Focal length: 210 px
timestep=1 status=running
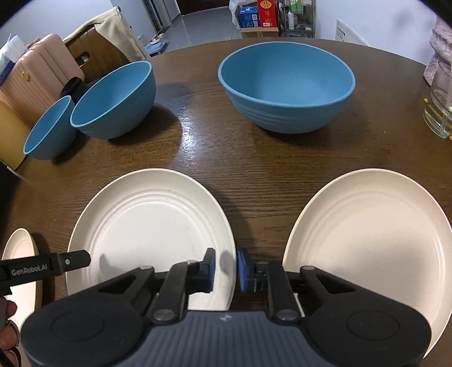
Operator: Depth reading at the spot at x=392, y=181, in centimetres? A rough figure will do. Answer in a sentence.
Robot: The estimated depth of the spot at x=392, y=181 from the camera is 16 cm.
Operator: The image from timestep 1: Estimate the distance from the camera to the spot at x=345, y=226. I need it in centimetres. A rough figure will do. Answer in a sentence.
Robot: By my estimate, the spot at x=345, y=226 is 17 cm from the camera.
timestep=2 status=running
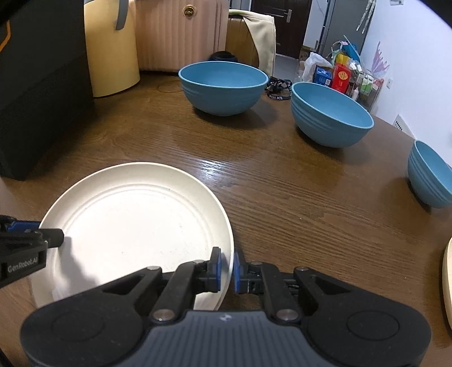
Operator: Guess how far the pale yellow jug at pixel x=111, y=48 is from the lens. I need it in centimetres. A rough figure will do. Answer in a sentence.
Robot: By my estimate, the pale yellow jug at pixel x=111, y=48 is 30 cm from the camera.
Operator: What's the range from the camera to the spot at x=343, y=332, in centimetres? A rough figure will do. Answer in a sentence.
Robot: The camera is separated from the spot at x=343, y=332 by 4 cm.
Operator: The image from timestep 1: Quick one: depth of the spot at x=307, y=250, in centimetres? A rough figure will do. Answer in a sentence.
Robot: By my estimate, the spot at x=307, y=250 is 16 cm from the camera.
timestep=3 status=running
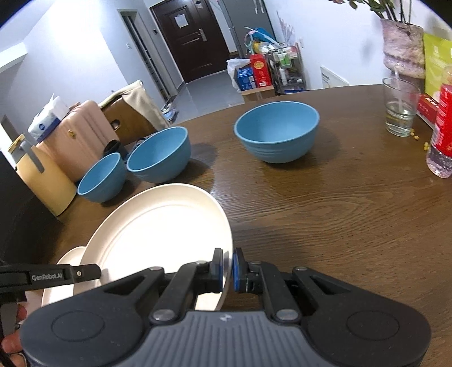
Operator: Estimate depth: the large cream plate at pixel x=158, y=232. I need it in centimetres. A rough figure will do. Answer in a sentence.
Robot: The large cream plate at pixel x=158, y=232 lies at roughly 20 cm from the camera.
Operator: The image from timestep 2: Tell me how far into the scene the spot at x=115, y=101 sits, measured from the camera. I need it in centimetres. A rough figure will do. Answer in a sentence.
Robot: Along the camera's viewing axis, the spot at x=115, y=101 is 37 cm out.
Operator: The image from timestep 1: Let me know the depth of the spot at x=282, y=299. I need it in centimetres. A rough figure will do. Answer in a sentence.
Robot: Seen from the camera, the spot at x=282, y=299 lies at a depth of 6 cm.
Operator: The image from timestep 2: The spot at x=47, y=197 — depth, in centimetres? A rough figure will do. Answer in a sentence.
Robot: By my estimate, the spot at x=47, y=197 is 21 cm from the camera.
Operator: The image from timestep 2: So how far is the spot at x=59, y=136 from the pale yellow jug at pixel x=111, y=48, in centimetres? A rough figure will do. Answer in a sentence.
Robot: From the spot at x=59, y=136 to the pale yellow jug at pixel x=111, y=48 it is 22 cm.
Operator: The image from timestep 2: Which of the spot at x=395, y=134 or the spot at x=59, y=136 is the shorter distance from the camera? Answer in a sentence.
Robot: Looking at the spot at x=395, y=134 and the spot at x=59, y=136, the camera sits closer to the spot at x=59, y=136.
